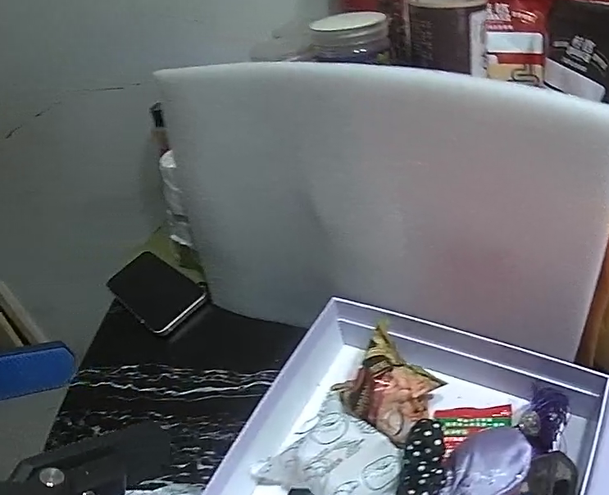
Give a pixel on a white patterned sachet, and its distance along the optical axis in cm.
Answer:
[334, 471], 32.7 cm

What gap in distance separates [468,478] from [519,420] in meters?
0.07

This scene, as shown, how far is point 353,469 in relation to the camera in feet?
1.04

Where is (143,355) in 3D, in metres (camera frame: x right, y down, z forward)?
(-0.161, 0.098, 0.471)

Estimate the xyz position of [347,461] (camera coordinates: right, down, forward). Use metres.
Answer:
(0.026, 0.146, 0.321)

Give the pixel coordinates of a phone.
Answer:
[161,295]

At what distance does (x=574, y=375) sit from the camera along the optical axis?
0.982 feet

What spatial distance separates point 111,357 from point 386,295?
11.09 inches

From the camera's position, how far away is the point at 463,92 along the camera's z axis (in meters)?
0.25

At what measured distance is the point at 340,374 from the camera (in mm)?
387

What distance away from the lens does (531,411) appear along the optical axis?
1.037ft

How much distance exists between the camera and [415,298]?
1.177 ft

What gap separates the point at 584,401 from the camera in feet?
0.98

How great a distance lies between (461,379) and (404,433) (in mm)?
67

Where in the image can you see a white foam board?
(391, 205)

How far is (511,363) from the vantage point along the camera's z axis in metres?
0.33

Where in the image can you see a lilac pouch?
(485, 475)
